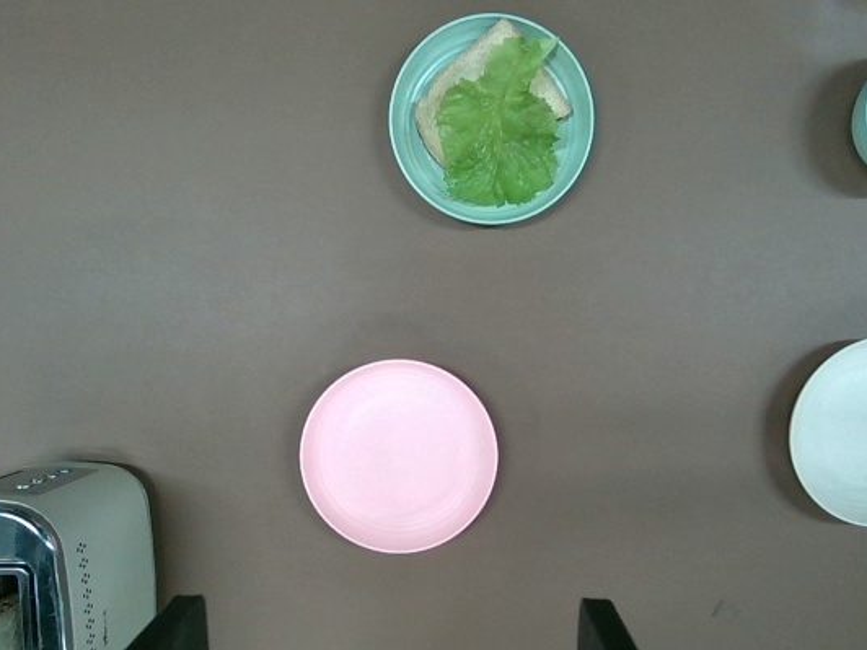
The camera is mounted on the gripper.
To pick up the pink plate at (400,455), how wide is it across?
20.2cm.
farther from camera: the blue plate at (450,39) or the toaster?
The blue plate.
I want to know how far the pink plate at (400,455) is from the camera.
66.1cm.
